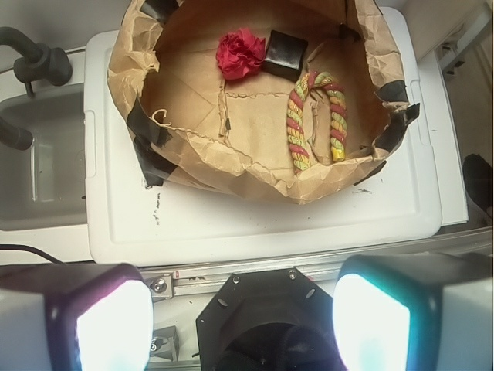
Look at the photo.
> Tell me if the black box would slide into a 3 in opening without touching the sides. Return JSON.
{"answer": true}
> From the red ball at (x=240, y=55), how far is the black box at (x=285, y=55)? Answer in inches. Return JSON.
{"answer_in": 2.1}
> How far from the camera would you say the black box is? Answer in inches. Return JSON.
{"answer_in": 11.3}
